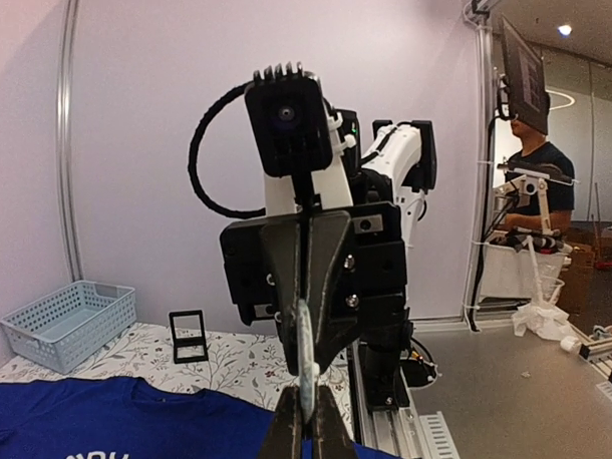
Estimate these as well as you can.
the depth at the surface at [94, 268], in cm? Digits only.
80.5
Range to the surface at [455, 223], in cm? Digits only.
72.5
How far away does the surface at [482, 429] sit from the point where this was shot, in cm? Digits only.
40.8
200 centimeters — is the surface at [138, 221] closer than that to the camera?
yep
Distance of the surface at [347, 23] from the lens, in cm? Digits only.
64.5
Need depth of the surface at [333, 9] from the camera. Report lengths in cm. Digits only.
63.9
